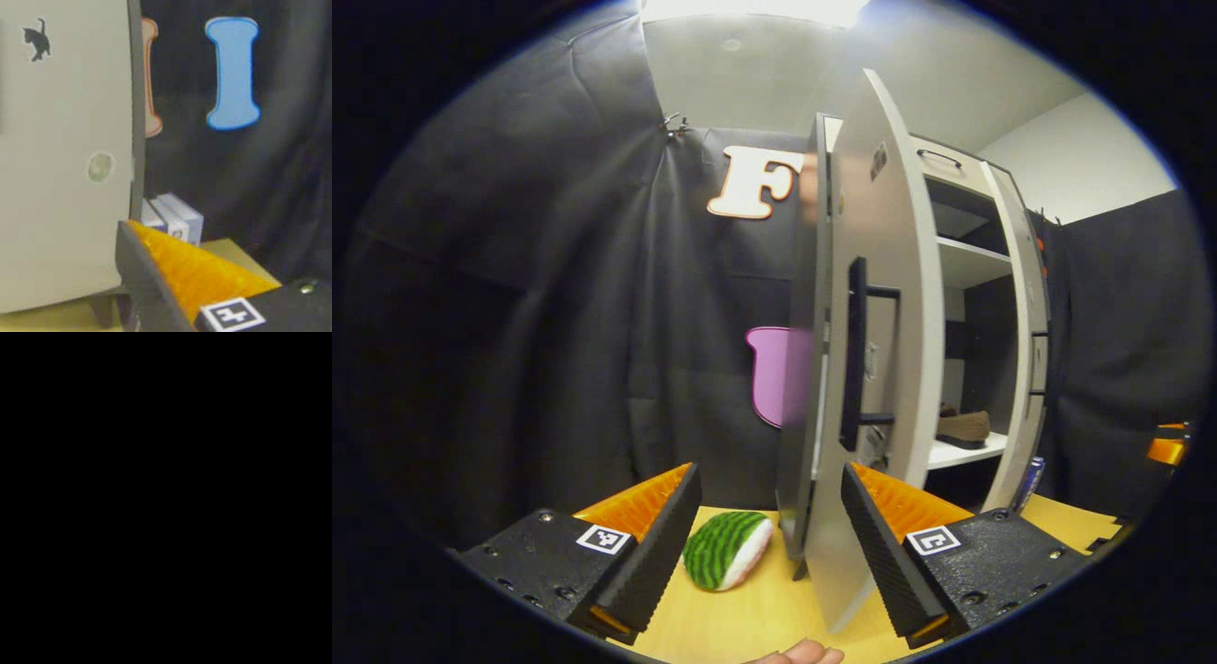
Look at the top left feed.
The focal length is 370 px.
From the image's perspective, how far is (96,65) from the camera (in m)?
0.43

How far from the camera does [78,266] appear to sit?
489 mm

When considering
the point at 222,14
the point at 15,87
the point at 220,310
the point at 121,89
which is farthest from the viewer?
the point at 222,14

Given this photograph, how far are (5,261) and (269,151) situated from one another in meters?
0.81

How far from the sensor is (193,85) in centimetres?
89.6

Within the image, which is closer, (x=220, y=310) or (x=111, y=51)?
(x=220, y=310)

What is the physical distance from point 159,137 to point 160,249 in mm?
780

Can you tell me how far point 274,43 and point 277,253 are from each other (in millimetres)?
768

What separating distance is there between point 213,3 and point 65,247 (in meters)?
0.74

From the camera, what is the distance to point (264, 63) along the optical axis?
3.085ft

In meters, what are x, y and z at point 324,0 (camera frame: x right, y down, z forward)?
(0.542, -0.500, 0.947)

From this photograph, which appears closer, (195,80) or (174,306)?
(174,306)

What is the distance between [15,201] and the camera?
39.9cm

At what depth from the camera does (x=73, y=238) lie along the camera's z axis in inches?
18.54

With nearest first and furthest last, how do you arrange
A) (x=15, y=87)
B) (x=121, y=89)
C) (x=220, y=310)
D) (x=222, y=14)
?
(x=220, y=310)
(x=15, y=87)
(x=121, y=89)
(x=222, y=14)

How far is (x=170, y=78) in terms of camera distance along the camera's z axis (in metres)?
0.87

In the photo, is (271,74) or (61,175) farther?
(271,74)

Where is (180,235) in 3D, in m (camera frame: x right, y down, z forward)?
(0.031, 0.130, 0.597)

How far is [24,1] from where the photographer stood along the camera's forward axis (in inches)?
13.62

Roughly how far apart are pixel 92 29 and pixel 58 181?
0.732ft

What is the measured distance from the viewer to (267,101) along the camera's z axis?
0.98 metres

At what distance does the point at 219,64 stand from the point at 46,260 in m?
0.69

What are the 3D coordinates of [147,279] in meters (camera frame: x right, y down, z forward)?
(-0.003, 0.046, 0.124)
